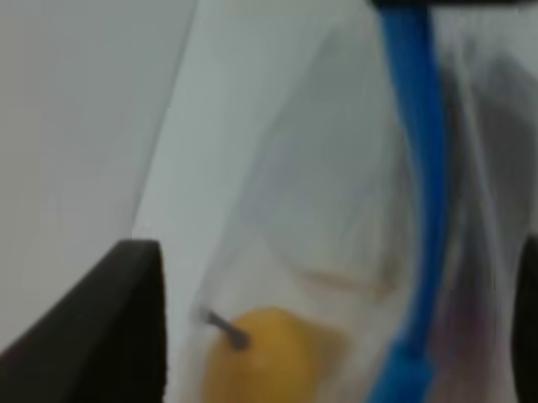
The vertical component of the yellow pear at (x=264, y=362)'s offset from the gripper axis, in the wrist image, is eleven centimetres down.
The lateral correction needed for the yellow pear at (x=264, y=362) is to the left.
The fingertips would come level with the yellow pear at (x=264, y=362) after a forward move of twelve centimetres.
